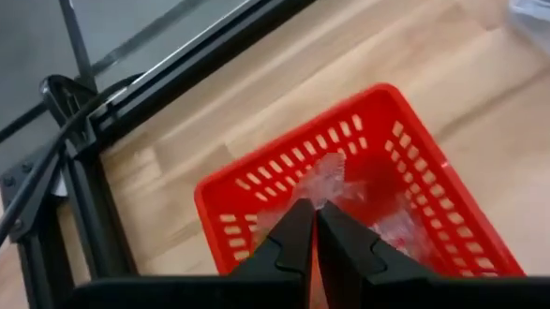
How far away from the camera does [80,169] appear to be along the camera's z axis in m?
0.236

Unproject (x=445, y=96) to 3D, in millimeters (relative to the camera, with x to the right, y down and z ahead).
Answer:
(106, -36, 185)

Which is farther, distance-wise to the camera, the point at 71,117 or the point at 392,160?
the point at 71,117

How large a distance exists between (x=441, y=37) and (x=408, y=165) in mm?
100

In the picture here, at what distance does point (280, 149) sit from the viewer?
6.05 inches

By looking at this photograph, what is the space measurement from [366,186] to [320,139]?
0.044m

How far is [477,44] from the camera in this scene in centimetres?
18.7

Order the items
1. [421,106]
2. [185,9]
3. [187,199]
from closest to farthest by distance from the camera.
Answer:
1. [421,106]
2. [187,199]
3. [185,9]

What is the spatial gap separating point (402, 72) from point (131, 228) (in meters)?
0.224

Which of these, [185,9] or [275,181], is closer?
[275,181]

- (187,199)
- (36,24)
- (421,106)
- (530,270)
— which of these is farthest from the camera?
(36,24)

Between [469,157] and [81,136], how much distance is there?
0.888ft

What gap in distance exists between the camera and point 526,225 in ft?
0.509

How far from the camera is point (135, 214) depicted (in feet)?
0.766

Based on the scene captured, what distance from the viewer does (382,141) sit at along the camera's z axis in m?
0.170

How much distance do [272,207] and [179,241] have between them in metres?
0.078

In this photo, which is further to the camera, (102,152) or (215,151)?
(102,152)

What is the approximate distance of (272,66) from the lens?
229 millimetres

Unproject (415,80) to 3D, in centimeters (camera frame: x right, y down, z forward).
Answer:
(9.1, -4.8, 19.3)

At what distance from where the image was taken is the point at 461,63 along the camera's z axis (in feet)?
0.612

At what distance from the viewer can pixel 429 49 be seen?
0.640 feet

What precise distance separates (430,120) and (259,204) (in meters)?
0.118

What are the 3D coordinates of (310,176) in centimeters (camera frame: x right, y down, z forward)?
(2.1, 1.3, 17.5)
